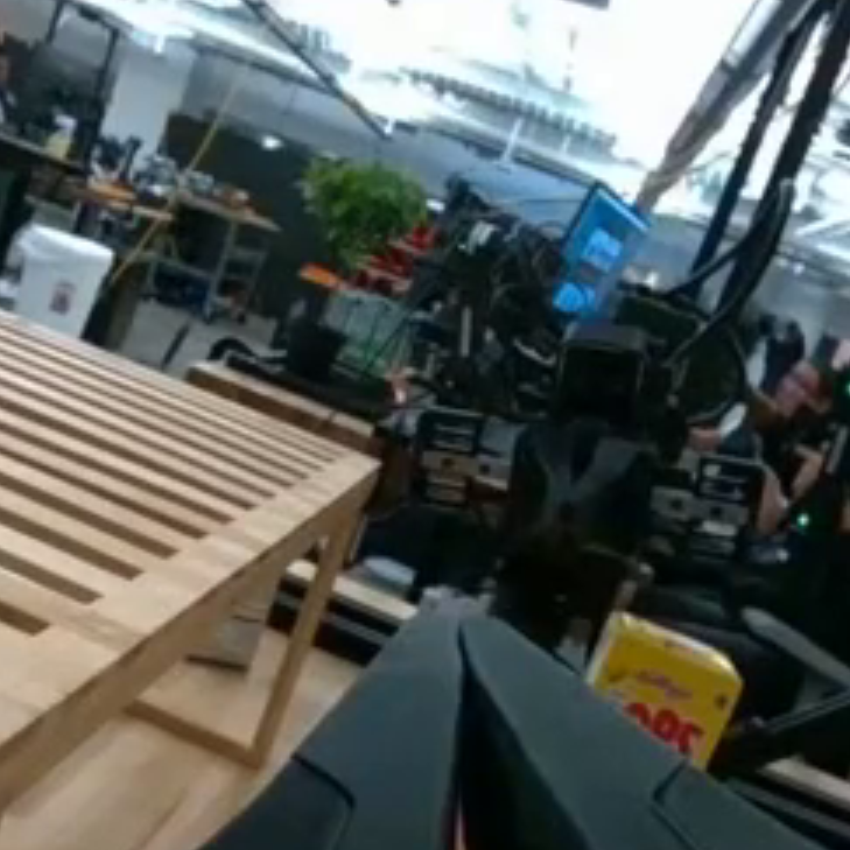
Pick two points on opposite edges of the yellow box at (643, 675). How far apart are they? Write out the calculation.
Physical span ≈ 8.0 cm
Edges: (595, 651), (729, 718)
Apparent span = √((729 - 595)² + (718 - 651)²) = 150 px
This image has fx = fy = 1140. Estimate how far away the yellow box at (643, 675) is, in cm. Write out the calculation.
Distance from the camera = focal length · physical span / apparent span = 1140 · 8.0 / 150 = 60.8 cm
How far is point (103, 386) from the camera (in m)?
0.489
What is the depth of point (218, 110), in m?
5.448
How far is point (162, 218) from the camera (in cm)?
539.7
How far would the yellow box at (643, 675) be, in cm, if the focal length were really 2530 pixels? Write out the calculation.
Distance from the camera = focal length · physical span / apparent span = 2530 · 8.0 / 150 = 134.9 cm
